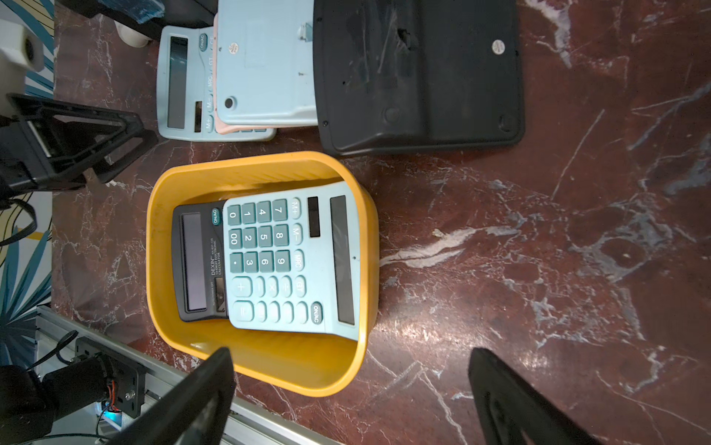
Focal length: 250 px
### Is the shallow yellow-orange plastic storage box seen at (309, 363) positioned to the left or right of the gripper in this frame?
Left.

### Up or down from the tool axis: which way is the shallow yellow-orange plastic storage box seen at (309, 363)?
Down.

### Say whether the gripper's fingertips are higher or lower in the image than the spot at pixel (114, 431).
Higher.

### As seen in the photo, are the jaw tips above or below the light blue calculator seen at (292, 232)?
Below.

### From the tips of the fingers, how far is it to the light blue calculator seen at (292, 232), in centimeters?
14.3 centimeters.

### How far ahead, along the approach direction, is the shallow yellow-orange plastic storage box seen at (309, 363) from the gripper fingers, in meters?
0.069 meters.

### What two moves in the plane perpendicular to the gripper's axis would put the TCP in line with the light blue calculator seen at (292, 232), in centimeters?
5.2 centimeters left, 2.2 centimeters down.

